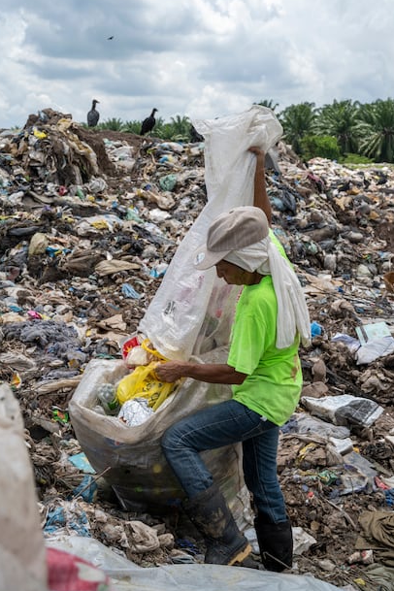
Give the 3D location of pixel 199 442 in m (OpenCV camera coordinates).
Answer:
(0.01, 0.60, 2.73)

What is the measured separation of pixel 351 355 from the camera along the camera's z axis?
19.9 ft

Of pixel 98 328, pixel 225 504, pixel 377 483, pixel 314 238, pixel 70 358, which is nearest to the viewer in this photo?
pixel 225 504

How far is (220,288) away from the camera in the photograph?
10.3 ft

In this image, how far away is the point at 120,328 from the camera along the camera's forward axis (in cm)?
638

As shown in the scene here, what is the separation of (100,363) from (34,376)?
1889 mm

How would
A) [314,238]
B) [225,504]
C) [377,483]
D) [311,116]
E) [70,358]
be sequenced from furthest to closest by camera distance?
[311,116]
[314,238]
[70,358]
[377,483]
[225,504]

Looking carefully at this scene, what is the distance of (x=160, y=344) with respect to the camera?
310 centimetres

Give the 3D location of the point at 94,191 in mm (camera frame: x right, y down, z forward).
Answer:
(-1717, -1741, 11086)

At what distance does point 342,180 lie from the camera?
52.3 ft

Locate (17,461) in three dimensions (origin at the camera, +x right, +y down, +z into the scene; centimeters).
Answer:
(-26, 24, 95)

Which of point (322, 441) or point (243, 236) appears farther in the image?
point (322, 441)

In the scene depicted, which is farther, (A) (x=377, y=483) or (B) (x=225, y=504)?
(A) (x=377, y=483)

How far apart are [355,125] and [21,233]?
34.3 metres

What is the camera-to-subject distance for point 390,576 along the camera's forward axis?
2988 millimetres

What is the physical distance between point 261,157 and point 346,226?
31.2 ft

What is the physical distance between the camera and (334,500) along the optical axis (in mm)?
3718

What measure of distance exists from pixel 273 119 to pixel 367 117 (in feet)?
128

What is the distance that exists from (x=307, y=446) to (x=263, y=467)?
4.31ft

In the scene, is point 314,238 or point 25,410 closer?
point 25,410

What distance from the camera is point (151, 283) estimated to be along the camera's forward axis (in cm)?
783

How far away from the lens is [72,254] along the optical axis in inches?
320

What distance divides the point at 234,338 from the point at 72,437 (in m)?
1.87
